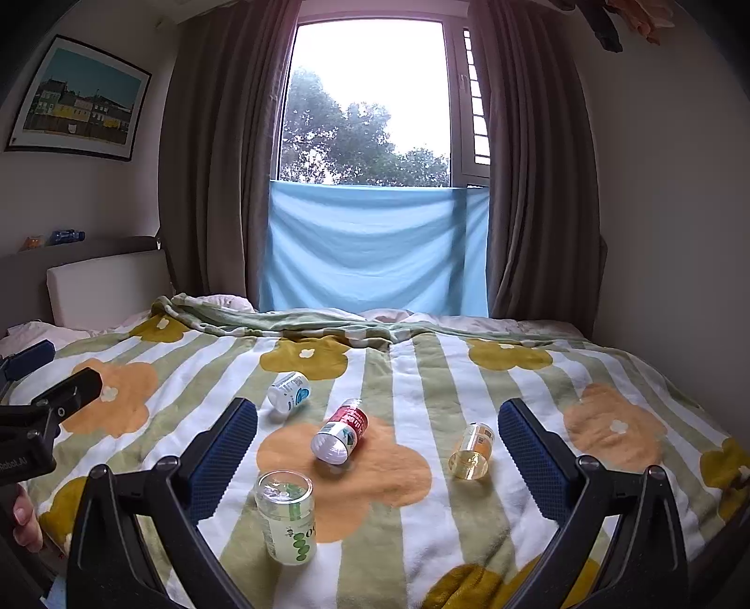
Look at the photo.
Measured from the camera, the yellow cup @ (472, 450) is thirty-five centimetres away.
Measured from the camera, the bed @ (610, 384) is fifty-one centimetres away.
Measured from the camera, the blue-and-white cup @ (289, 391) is fifty-two centimetres away.
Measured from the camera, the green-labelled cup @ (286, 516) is twenty-one centimetres away.
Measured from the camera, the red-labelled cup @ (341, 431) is forty centimetres away.
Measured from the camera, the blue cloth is one hundred twenty-eight centimetres away.
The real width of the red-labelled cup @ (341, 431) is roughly six centimetres.
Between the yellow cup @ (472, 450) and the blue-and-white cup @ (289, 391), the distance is thirty-five centimetres.
